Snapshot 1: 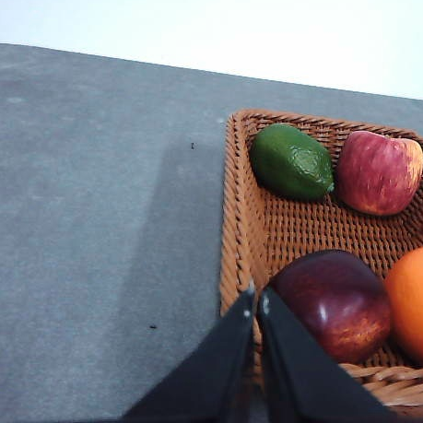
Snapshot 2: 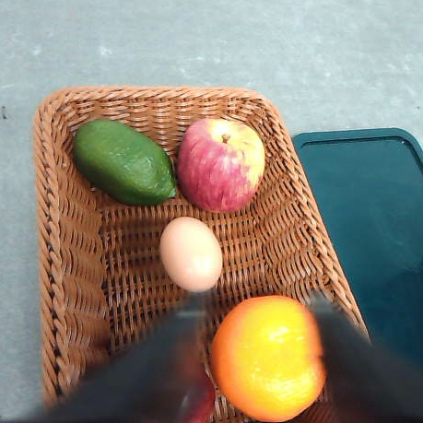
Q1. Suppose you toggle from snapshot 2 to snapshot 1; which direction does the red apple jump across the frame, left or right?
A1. Right

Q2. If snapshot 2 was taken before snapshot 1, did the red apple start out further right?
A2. No

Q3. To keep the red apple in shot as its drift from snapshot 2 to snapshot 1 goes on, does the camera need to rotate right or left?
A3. Right

